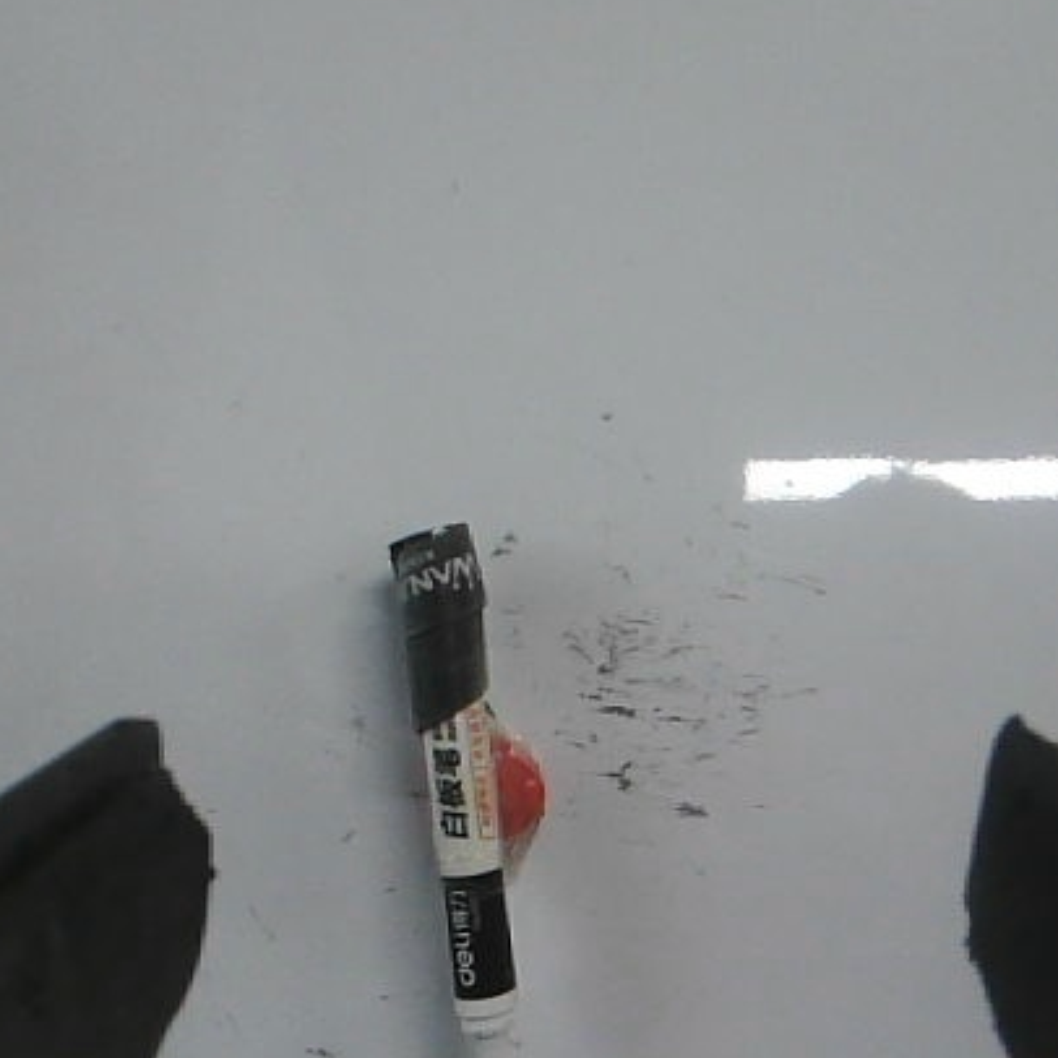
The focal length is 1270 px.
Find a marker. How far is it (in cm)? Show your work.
Position in the image: (436, 569)
Endpoints: (434, 830), (501, 821)
Size in the image = √((501 − 434)² + (830 − 821)²) = 68 px
Actual size ≈ 1.6 cm
Distance = focal length × actual size / size in the image = 1270 × 1.6 / 68 = 29.9 cm
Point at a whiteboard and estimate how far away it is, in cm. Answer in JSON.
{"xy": [188, 282], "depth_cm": 32.9}
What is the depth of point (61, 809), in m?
0.086
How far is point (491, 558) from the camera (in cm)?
32.4
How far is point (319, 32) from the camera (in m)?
0.327
